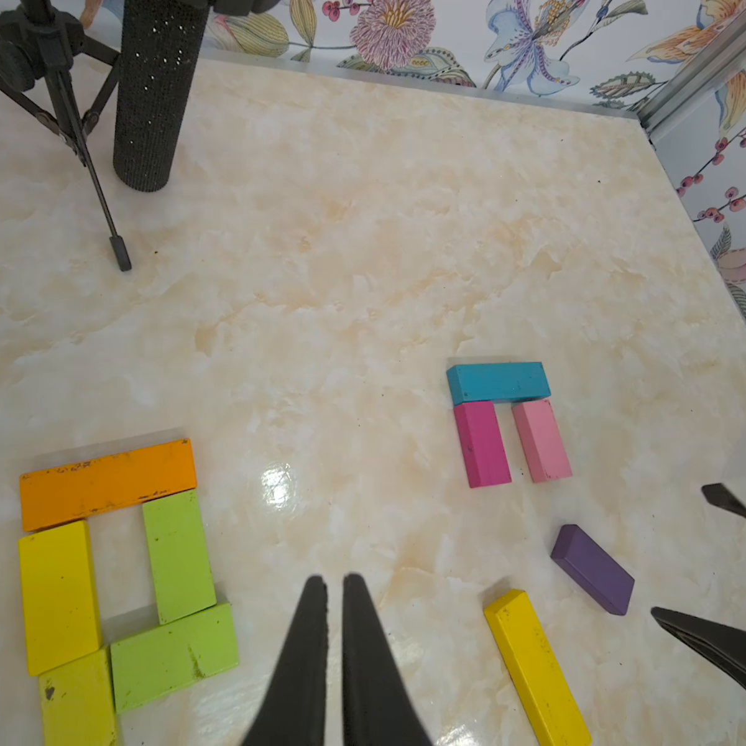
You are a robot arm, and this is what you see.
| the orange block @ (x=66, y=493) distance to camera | 23 centimetres |
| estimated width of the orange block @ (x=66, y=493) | 3 centimetres |
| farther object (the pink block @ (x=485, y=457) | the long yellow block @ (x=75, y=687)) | the pink block |
